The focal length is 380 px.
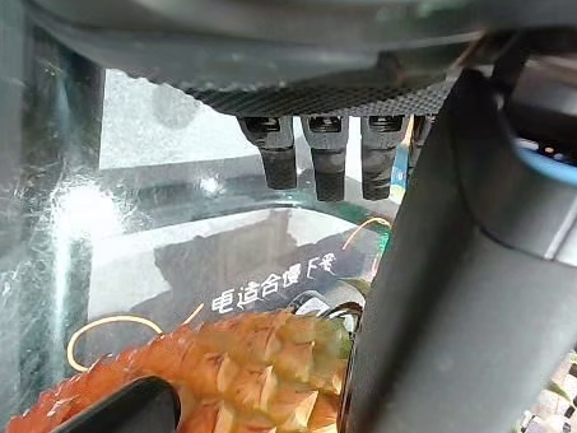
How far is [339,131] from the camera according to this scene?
15.6cm

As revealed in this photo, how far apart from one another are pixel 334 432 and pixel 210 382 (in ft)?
0.135

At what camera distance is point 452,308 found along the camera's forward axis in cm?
6.0

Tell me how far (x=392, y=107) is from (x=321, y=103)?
1.7 centimetres

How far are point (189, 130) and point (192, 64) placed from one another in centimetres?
24.2

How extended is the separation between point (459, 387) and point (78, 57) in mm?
257

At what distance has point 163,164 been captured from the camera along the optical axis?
30.0 cm

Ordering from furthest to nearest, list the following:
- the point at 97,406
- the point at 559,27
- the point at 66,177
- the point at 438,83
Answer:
the point at 66,177 → the point at 97,406 → the point at 438,83 → the point at 559,27

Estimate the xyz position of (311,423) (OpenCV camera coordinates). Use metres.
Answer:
(0.007, 0.059, 0.109)

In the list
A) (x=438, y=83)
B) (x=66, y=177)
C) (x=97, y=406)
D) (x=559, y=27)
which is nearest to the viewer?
(x=559, y=27)

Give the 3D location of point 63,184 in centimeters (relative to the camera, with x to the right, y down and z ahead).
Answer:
(-13.7, -1.9, 26.6)

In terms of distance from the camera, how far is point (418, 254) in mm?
63

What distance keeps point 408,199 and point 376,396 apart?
0.043 metres

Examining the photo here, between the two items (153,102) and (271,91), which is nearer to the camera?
(271,91)

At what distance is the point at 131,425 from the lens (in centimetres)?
10.3

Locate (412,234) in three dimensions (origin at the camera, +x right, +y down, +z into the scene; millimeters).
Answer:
(22, 3, 65)

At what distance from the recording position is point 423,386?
0.231 feet

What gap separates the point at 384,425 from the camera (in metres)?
0.080

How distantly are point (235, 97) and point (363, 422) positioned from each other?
80mm

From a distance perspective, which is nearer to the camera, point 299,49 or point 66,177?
point 299,49

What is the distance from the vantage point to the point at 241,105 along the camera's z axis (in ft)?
0.320

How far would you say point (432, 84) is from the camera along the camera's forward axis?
7.2cm

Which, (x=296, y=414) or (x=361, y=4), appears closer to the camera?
(x=361, y=4)
